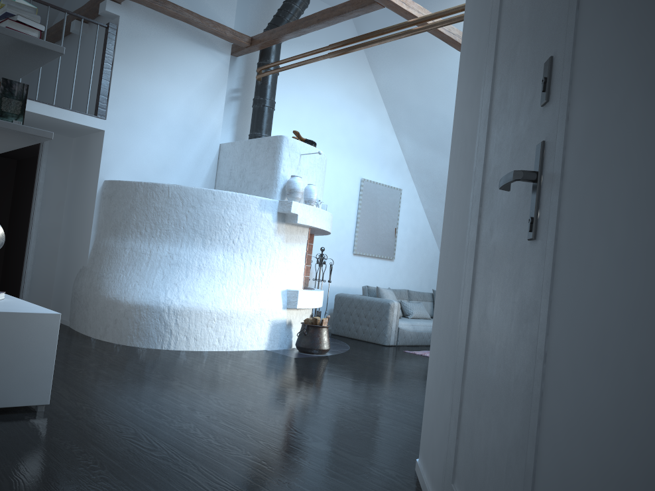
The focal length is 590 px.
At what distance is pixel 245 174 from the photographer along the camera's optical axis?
6.75 metres

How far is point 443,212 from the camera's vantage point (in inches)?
395

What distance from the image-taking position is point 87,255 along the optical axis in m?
6.20

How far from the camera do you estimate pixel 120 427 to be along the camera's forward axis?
2.91m

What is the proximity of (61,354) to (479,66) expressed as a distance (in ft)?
12.8

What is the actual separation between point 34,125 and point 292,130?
3.25 meters

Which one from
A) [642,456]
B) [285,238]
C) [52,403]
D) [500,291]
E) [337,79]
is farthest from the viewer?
[337,79]

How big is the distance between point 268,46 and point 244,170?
157 cm

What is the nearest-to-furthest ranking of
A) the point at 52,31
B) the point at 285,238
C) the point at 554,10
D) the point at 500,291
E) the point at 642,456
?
the point at 642,456 < the point at 554,10 < the point at 500,291 < the point at 285,238 < the point at 52,31

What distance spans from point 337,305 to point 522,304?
7237 millimetres

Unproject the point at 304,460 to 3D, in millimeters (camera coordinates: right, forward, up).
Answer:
(-105, 2694, -988)

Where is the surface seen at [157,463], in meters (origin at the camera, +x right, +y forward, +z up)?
(-0.71, 2.45, -0.91)

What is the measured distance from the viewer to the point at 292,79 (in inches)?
322

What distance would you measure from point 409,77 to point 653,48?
8386 millimetres

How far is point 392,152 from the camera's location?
9673 millimetres

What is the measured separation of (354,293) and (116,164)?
4.24m

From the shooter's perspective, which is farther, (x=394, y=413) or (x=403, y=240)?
(x=403, y=240)

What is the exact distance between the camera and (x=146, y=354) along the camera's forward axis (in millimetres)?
5075

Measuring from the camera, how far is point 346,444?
9.91 ft

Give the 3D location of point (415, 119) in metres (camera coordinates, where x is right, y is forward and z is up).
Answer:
(1.38, 9.25, 1.98)

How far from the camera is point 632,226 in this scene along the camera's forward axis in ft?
2.69

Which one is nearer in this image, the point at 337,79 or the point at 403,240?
the point at 337,79

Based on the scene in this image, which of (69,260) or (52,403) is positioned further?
(69,260)
